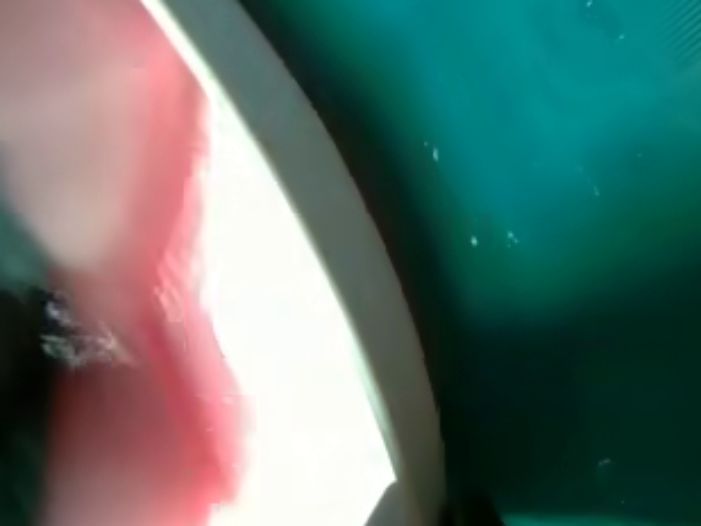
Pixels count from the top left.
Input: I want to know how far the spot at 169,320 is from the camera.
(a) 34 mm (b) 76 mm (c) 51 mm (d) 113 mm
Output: d
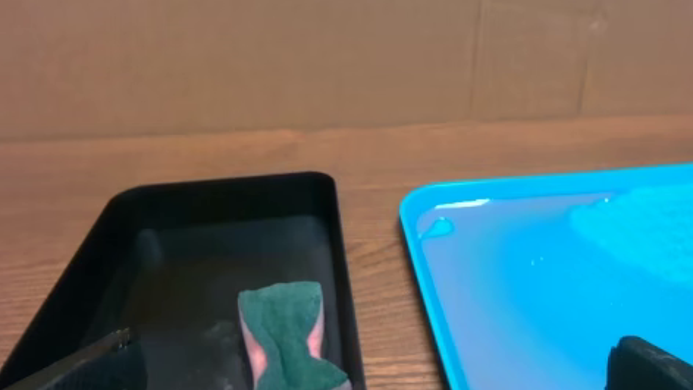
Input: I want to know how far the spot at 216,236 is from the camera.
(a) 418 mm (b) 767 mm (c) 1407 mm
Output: a
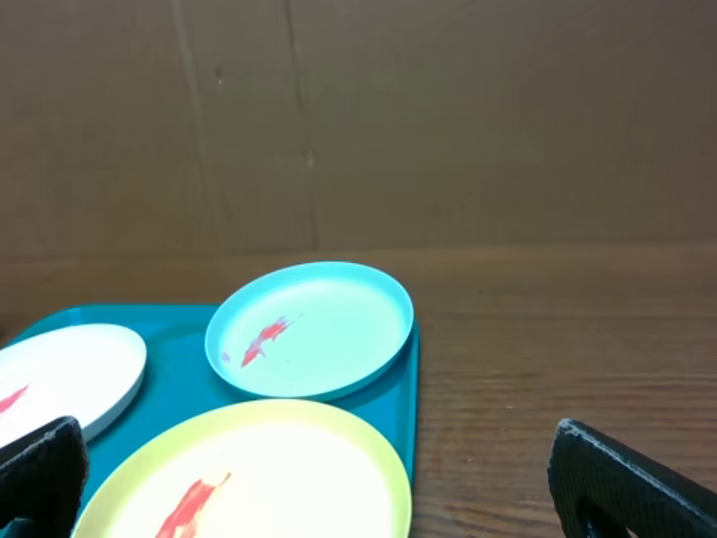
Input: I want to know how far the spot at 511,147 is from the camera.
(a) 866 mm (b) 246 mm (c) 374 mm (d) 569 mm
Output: d
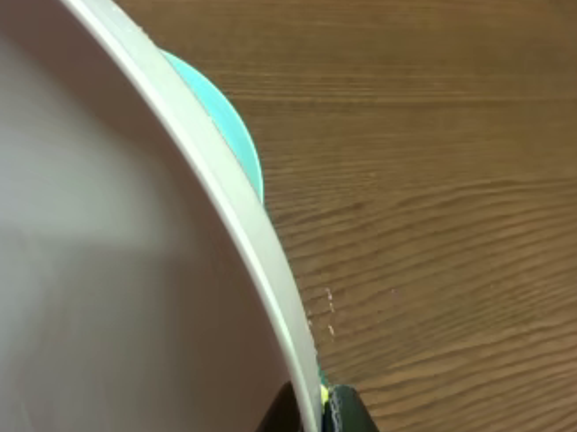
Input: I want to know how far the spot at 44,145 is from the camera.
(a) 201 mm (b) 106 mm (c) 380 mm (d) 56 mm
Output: b
